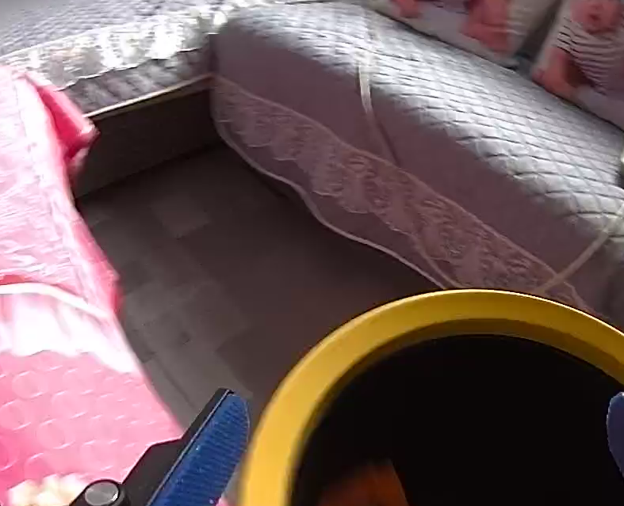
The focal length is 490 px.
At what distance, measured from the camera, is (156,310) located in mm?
925

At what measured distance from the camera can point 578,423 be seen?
267 millimetres

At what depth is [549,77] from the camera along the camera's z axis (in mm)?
857

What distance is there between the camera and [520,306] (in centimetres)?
26.8

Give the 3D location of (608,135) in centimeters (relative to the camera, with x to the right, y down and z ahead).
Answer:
(51.6, -21.7, 73.2)

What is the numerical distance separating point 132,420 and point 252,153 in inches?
32.44

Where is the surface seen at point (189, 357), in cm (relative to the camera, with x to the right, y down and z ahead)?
(-22.9, 18.5, 85.6)

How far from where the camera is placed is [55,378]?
20.6cm

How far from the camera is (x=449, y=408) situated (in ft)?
0.947

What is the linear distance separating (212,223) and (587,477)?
972 millimetres

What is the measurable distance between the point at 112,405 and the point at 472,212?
0.546m

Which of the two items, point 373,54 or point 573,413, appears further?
point 373,54

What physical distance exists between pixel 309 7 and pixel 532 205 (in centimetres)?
74.4

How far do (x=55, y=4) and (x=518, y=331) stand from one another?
1320 mm

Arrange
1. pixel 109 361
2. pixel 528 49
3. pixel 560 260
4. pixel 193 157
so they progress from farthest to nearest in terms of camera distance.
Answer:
1. pixel 193 157
2. pixel 528 49
3. pixel 560 260
4. pixel 109 361

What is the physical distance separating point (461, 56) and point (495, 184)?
442mm

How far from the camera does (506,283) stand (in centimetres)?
63.3

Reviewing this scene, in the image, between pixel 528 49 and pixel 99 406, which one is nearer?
pixel 99 406

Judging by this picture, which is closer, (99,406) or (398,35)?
(99,406)

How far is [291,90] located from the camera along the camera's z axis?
85.2cm

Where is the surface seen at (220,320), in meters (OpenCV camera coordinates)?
(-0.179, 0.126, 0.920)

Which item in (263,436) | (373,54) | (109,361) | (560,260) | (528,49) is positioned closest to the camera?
(263,436)

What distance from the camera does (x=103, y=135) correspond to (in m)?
0.987
